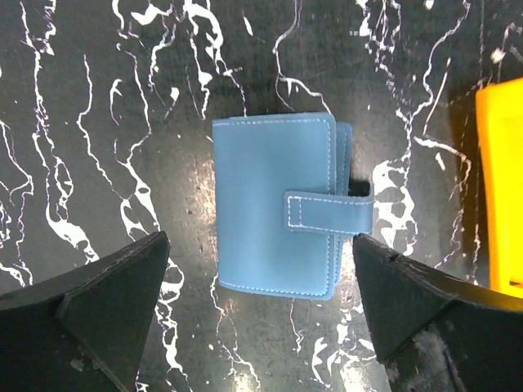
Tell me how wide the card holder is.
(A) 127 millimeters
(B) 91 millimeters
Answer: (B) 91 millimeters
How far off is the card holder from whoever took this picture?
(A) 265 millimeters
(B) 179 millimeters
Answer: (B) 179 millimeters
